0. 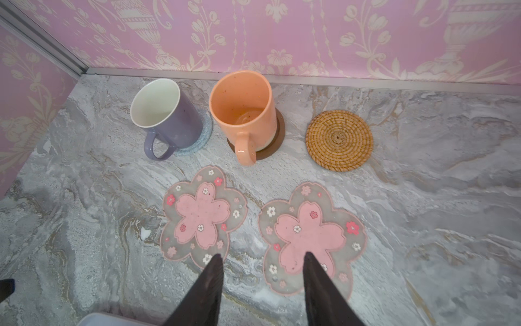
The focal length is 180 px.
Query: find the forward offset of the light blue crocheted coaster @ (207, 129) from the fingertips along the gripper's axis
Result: 28.6 cm.
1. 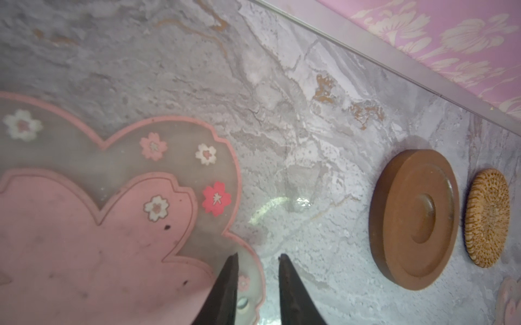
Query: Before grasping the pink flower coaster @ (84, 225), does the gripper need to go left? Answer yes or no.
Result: yes
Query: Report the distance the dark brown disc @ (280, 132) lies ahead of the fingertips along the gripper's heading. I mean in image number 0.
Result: The dark brown disc @ (280, 132) is 25.0 cm ahead.
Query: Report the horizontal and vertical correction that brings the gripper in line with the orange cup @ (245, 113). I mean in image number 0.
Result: Roughly 2.7 cm left and 0.5 cm up.
